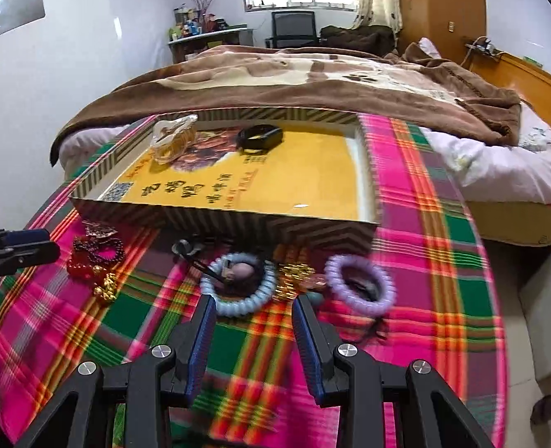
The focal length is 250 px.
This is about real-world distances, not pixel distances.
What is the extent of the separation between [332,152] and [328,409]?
27.6 centimetres

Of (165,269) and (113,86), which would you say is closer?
(165,269)

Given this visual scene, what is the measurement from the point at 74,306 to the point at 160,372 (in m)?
0.17

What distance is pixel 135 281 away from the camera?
0.18 metres

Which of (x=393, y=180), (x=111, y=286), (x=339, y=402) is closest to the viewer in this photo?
(x=339, y=402)

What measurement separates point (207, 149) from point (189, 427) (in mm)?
316

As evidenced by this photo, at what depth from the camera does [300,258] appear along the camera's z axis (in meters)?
0.20

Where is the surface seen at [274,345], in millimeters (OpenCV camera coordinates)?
(0, 76, 146)

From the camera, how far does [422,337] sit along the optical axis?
141 millimetres

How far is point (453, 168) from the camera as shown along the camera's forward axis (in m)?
0.45

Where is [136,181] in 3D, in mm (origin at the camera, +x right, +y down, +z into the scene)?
(-176, -57, 288)

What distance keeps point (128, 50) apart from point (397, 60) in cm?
202.3

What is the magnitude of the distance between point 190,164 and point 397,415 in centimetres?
31.6

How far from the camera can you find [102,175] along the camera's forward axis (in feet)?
0.92

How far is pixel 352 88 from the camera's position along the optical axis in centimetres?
71.3

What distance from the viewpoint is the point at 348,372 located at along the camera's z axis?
6.9 cm

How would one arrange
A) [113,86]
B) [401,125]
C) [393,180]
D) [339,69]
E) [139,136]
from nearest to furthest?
1. [393,180]
2. [139,136]
3. [401,125]
4. [339,69]
5. [113,86]

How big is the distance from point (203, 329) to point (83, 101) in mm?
1828

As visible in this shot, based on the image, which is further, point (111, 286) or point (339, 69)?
point (339, 69)

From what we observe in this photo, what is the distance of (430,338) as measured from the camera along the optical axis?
139 millimetres

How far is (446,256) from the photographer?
0.616 feet

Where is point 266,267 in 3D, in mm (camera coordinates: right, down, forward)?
(-7, 32, 181)

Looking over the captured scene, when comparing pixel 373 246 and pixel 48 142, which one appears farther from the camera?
pixel 48 142
